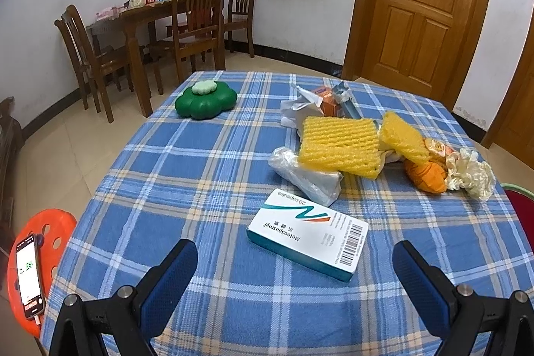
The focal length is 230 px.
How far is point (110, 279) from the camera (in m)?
0.138
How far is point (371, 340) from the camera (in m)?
0.132
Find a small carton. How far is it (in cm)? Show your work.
Pixel: (321, 239)
Edges: (256, 213), (360, 254)
Size in pixels = sqrt((360 - 256)^2 + (254 - 213)^2) = 112 px
Physical size ≈ 8.7 cm
Distance from the camera = focal length * physical size / size in pixels = 230 * 8.7 / 112 = 17.9 cm
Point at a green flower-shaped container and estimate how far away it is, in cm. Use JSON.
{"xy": [199, 107], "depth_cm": 29.3}
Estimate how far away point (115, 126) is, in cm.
122.9
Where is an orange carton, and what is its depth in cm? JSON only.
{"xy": [332, 109], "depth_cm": 27.6}
